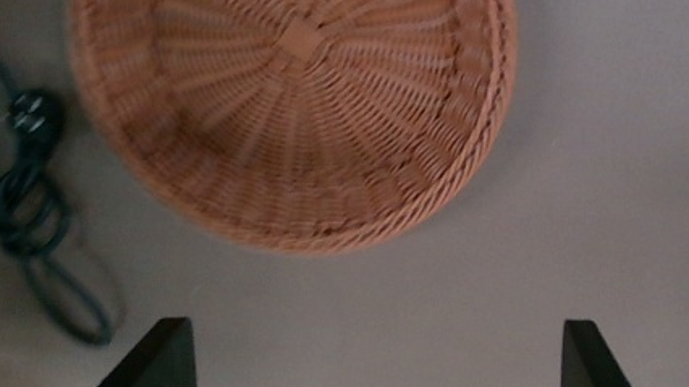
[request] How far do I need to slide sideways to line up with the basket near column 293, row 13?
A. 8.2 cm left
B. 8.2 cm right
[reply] A
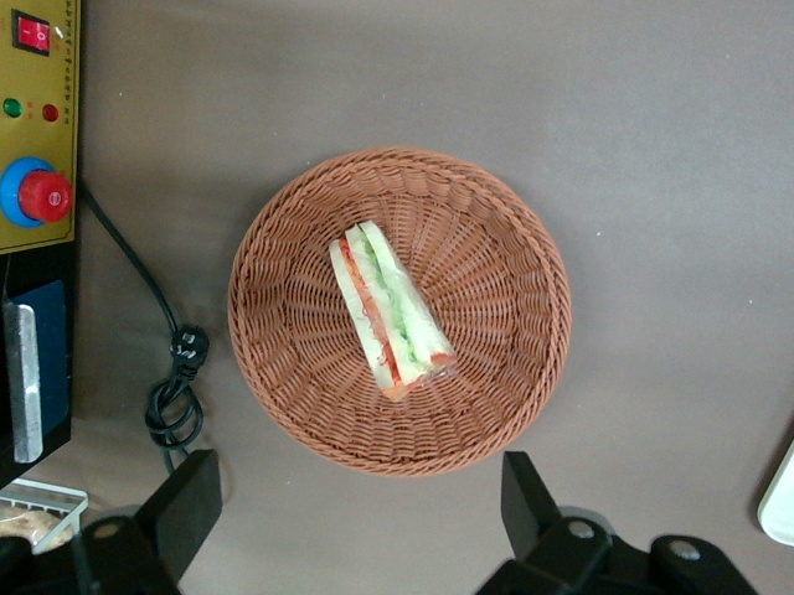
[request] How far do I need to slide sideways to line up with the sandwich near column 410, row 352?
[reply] 2.0 cm right
